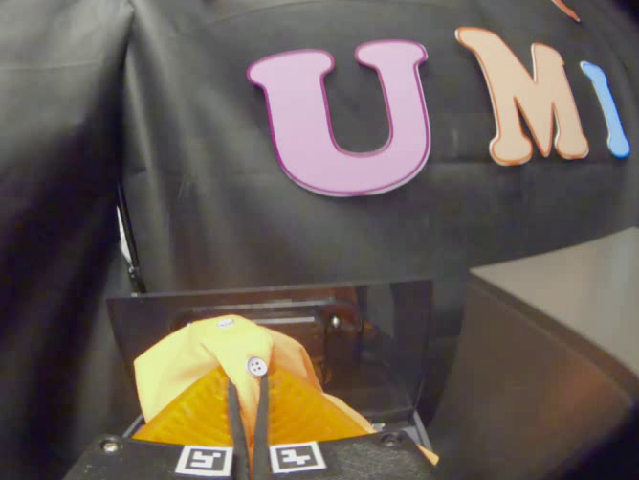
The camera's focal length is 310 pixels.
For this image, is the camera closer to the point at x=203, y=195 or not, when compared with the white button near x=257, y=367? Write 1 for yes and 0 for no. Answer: 0
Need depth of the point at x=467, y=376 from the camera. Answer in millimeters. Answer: 286 millimeters.
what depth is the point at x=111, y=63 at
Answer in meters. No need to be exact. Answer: 0.36 meters.
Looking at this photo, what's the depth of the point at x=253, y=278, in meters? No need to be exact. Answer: 0.53 meters.
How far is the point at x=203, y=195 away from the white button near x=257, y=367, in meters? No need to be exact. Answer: 0.44 meters.
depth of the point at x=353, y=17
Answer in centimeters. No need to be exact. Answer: 43 centimeters.
